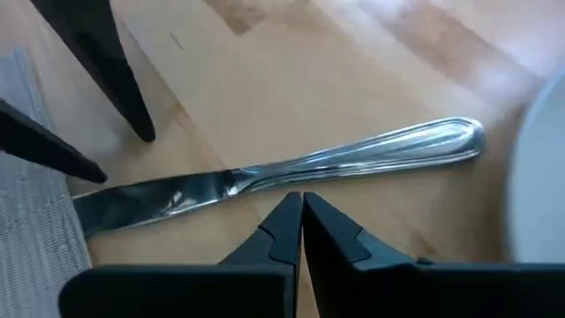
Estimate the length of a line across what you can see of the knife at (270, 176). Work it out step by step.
True size ≈ 20.5 cm
Edge pixels: (79, 215), (484, 133)
Apparent size = √((484 - 79)² + (215 - 133)²) = 413 px
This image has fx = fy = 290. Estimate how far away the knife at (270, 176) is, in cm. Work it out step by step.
Distance from the camera = focal length × true size / apparent size = 290 × 20.5 / 413 = 14.4 cm
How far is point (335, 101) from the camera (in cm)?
15.8
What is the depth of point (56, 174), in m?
0.154
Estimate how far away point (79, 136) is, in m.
0.165
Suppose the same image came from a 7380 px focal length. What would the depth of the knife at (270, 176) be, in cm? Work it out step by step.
Distance from the camera = focal length × true size / apparent size = 7380 × 20.5 / 413 = 366.3 cm
